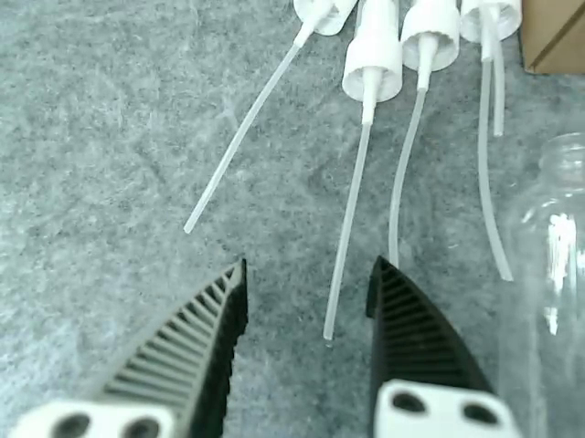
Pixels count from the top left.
The photo places pixel x=340, y=203 at a depth of 0.17 m.
Relative to the camera, pixel x=551, y=87 sits at a depth of 0.17 m.
Relative to the camera, pixel x=231, y=404 sits at a depth of 0.15 m.
The depth of pixel x=566, y=423 is 0.14 m.
Pixel x=138, y=386 lies at roughly 0.09 m from the camera.
Relative to the camera, pixel x=53, y=271 sits at a depth of 0.17 m.
The range from the camera to pixel x=329, y=129 is 0.18 m.
